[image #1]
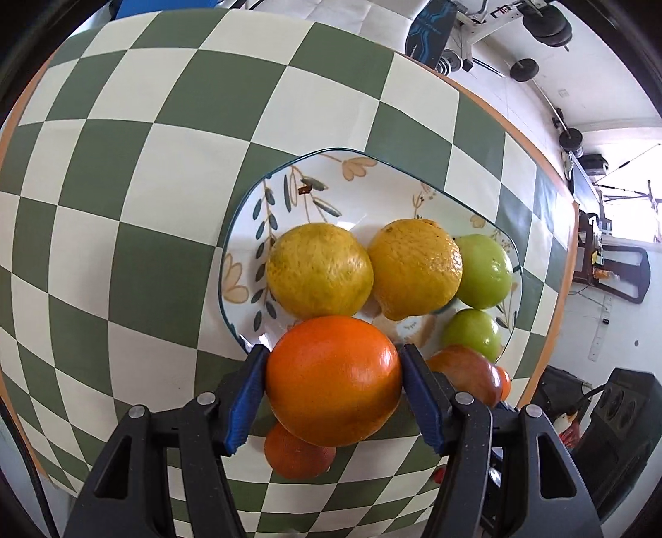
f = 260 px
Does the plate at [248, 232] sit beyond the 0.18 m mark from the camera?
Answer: nope
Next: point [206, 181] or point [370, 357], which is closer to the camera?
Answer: point [370, 357]
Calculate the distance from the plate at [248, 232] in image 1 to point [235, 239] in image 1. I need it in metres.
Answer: 0.010 m
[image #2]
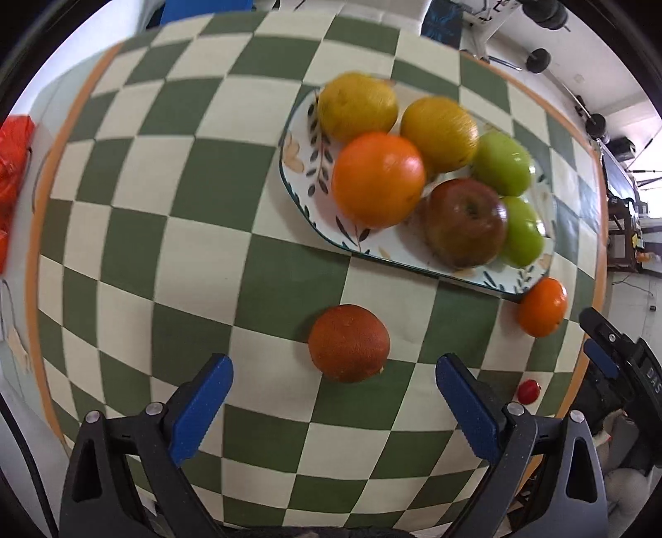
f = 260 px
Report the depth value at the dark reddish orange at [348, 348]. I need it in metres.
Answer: 0.150 m
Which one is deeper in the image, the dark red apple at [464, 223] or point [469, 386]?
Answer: the dark red apple at [464, 223]
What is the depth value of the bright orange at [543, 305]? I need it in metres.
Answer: 0.173 m
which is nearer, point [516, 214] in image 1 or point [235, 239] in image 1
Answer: point [235, 239] in image 1
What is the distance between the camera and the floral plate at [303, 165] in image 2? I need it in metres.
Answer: 0.169 m
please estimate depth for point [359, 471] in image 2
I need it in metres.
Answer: 0.211 m
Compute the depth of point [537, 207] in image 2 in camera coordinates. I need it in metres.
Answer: 0.196 m
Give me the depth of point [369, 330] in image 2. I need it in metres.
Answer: 0.157 m
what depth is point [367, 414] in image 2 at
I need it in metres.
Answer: 0.206 m
